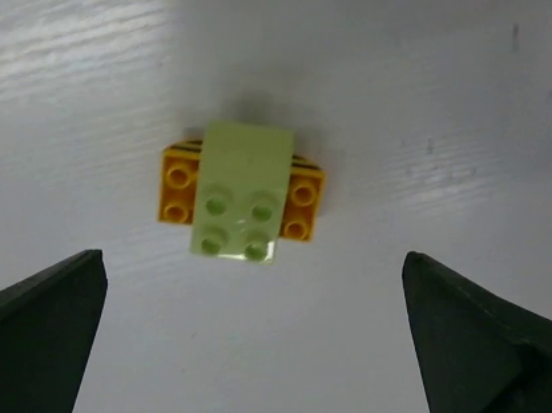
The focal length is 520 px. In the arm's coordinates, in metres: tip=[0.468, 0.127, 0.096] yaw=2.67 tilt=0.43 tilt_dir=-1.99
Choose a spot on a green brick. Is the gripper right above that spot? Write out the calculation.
Green brick: pixel (244, 167)
Going straight down, the gripper lands at: (259, 203)
Error right in the image ≈ -0.005 m
Error up in the image ≈ 0.013 m
Image right, in the arm's axes = (cos(yaw), sin(yaw)) = (cos(2.67), sin(2.67)) = (-0.891, 0.454)
Image up, in the arm's axes = (-sin(yaw), cos(yaw)) = (-0.454, -0.891)
Move = error right × image right + error up × image up = -0.005 × (-0.891, 0.454) + 0.013 × (-0.454, -0.891) = (-0.001, -0.014) m
Target = tip + move = (0.468, 0.127) + (-0.001, -0.014) = (0.467, 0.113) m
Length of the move = √((-0.001)² + (-0.014)²) = 0.014 m
Lined up (within 0.02 m)? 0.014 < 0.02, so yes
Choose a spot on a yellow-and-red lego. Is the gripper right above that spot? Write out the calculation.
Yellow-and-red lego: pixel (178, 174)
Going straight down, the gripper lands at: (259, 203)
Error right in the image ≈ -0.032 m
Error up in the image ≈ 0.004 m
Image right, in the arm's axes = (cos(yaw), sin(yaw)) = (cos(2.67), sin(2.67)) = (-0.891, 0.454)
Image up, in the arm's axes = (-sin(yaw), cos(yaw)) = (-0.454, -0.891)
Move = error right × image right + error up × image up = -0.032 × (-0.891, 0.454) + 0.004 × (-0.454, -0.891) = (0.027, -0.018) m
Target = tip + move = (0.468, 0.127) + (0.027, -0.018) = (0.495, 0.109) m
Length of the move = √(0.027² + (-0.018)²) = 0.032 m
Lined up (within 0.02 m)? 0.032 ≥ 0.02, so no
